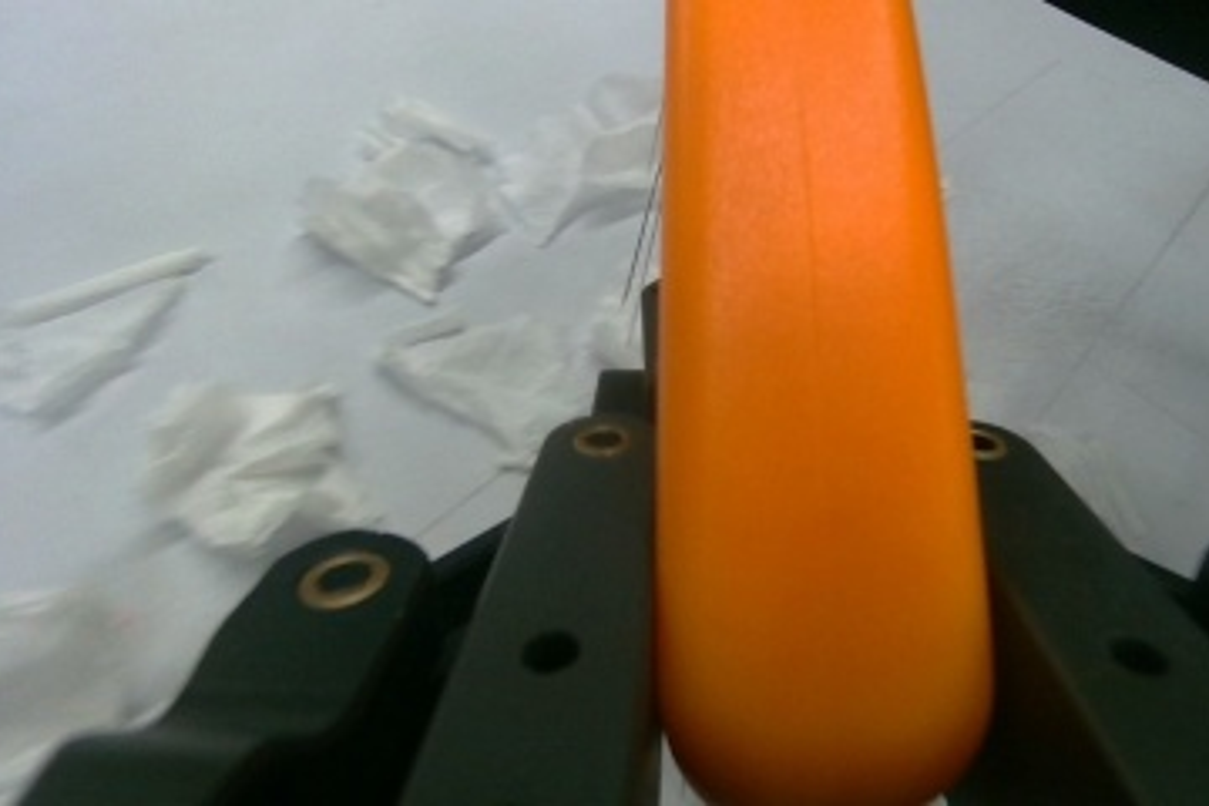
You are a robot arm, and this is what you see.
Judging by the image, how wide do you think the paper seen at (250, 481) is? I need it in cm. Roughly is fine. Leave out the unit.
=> 4
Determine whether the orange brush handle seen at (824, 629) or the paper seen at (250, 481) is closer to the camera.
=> orange brush handle
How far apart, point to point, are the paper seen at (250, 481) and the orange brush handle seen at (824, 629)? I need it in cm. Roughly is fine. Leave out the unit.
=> 15
